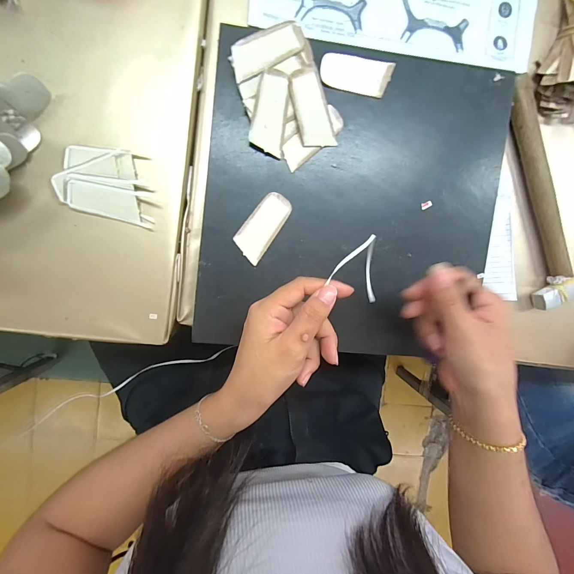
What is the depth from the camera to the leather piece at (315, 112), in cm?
28.9
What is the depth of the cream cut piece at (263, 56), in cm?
27.7
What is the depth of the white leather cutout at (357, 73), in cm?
29.6
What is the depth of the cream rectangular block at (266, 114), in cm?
28.4
